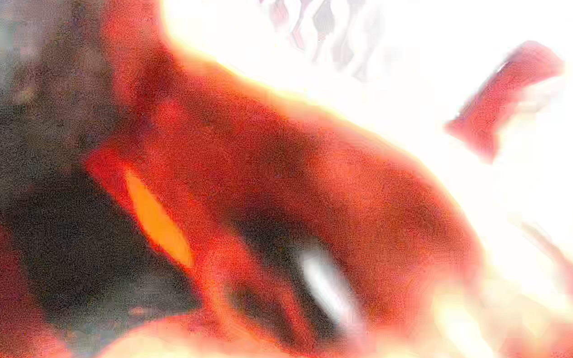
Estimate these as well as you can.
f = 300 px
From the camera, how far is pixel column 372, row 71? 507 mm
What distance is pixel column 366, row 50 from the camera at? 504 mm
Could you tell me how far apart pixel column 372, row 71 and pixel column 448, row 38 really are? 106 mm
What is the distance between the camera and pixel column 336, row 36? 514 mm
